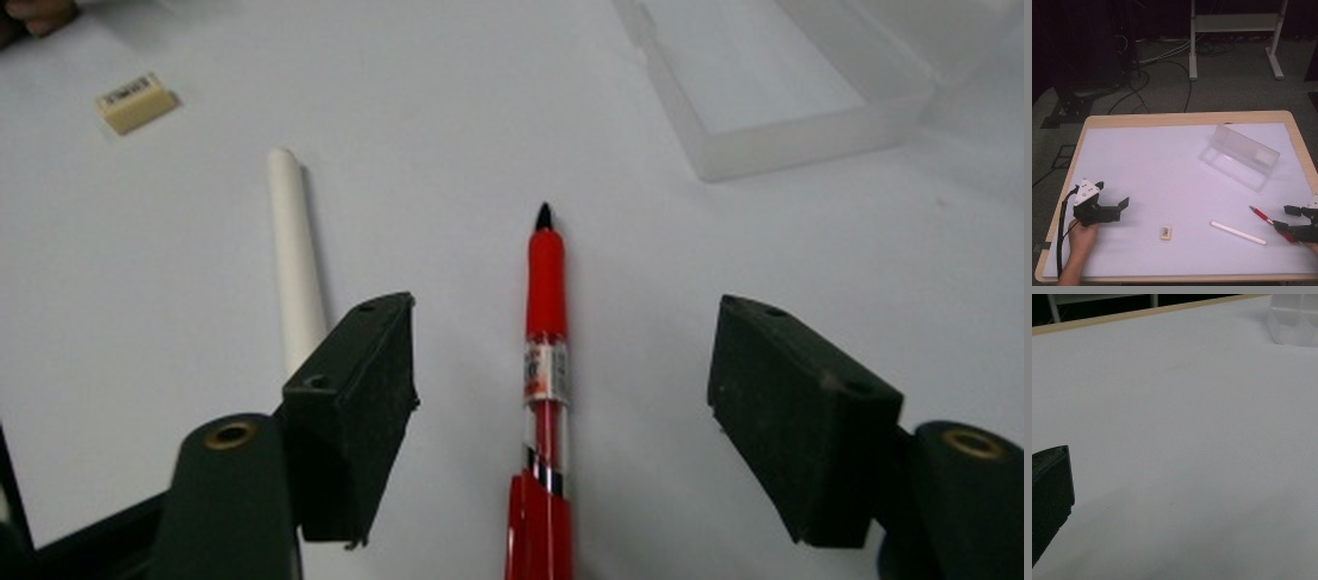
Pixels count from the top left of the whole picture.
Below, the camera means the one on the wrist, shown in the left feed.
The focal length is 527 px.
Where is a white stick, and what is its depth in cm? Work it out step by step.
Location: (293, 247)
Opposite edges: (276, 261), (314, 257)
Apparent size = √((314 − 276)² + (261 − 257)²) = 38 px
Physical size ≈ 1.3 cm
Depth = focal length × physical size / apparent size = 527 × 1.3 / 38 = 18.0 cm
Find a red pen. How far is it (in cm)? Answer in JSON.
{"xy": [546, 303], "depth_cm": 15.2}
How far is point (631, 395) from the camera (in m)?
0.141
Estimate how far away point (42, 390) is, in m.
0.179
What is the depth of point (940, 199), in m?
0.161
